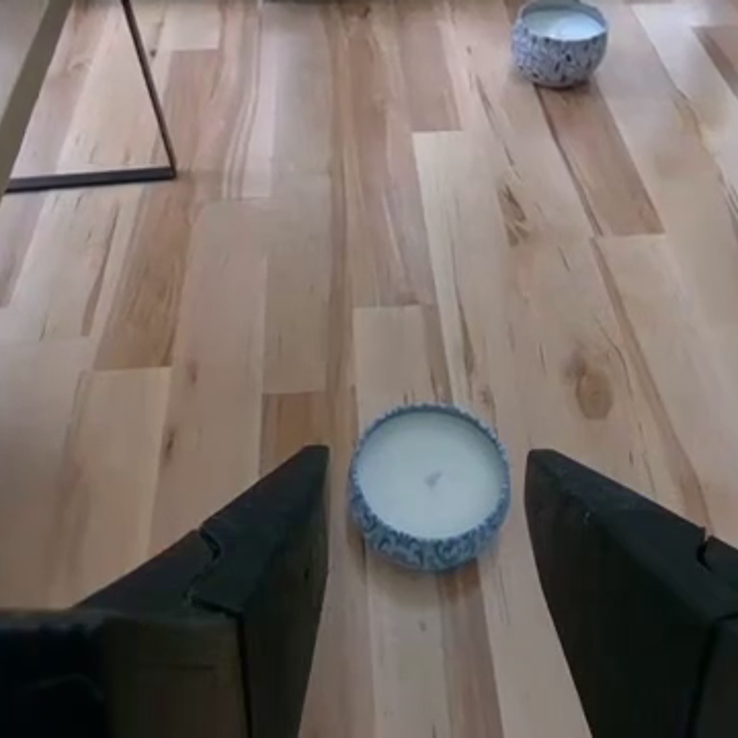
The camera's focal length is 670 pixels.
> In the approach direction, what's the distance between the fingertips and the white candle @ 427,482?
It's 131 mm.
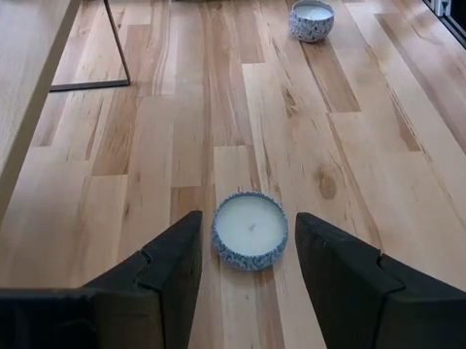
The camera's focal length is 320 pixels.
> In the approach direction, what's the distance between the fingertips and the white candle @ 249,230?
It's 129 mm.
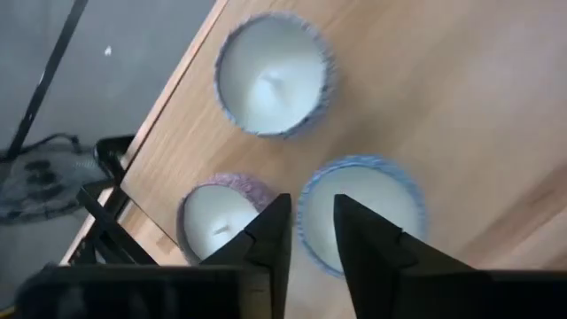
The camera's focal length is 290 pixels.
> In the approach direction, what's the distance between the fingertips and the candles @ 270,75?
It's 53 mm.
